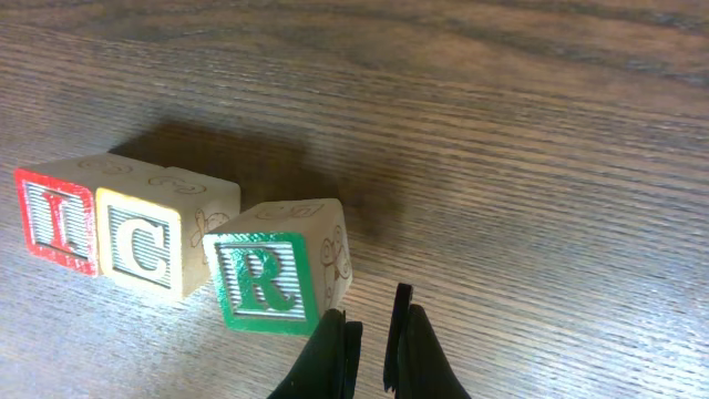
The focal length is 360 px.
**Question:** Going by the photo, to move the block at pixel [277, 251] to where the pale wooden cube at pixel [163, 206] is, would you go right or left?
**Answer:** Left.

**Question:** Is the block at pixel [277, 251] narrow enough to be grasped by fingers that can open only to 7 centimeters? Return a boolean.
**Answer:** True

